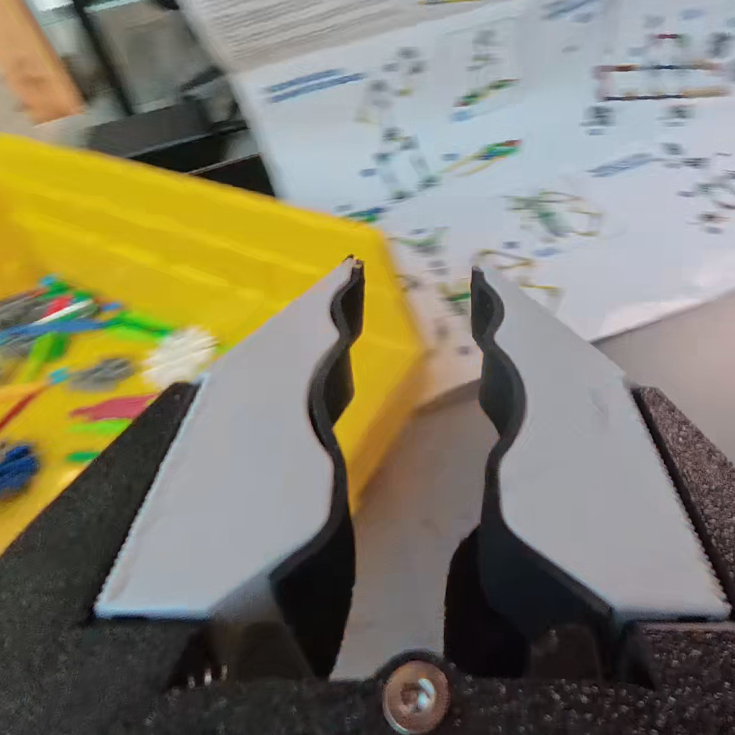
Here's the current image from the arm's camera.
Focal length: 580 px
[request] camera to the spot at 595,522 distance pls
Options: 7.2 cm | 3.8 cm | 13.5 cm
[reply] 7.2 cm
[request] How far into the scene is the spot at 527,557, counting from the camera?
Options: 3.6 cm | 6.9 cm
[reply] 6.9 cm
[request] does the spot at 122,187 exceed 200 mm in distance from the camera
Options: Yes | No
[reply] Yes
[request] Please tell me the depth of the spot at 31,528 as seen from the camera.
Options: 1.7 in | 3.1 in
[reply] 3.1 in
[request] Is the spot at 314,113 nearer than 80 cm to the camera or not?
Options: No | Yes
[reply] Yes
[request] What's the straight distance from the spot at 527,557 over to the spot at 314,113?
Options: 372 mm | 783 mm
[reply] 372 mm
